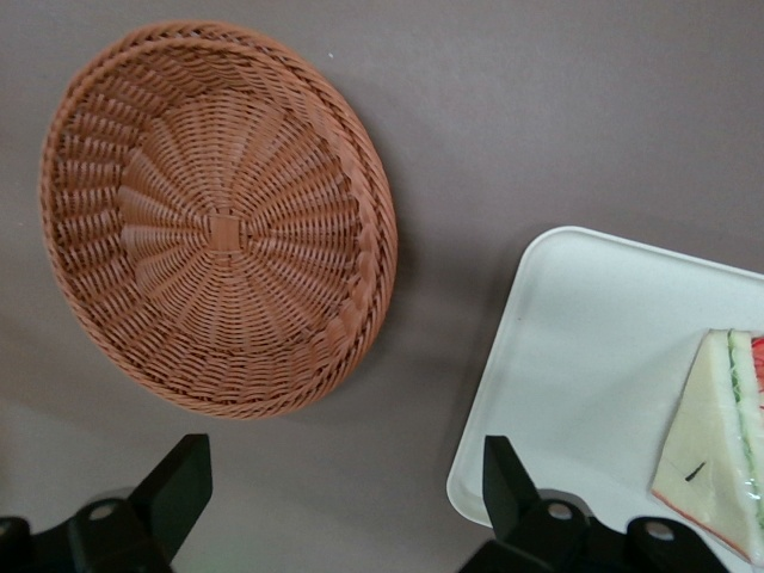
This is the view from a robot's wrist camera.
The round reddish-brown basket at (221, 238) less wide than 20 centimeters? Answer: no
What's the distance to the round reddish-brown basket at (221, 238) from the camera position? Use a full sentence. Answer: The range from the camera to the round reddish-brown basket at (221, 238) is 38.2 centimeters.
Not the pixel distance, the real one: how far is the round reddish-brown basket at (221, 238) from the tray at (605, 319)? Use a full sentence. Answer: The tray at (605, 319) lies at a distance from the round reddish-brown basket at (221, 238) of about 31.0 centimeters.
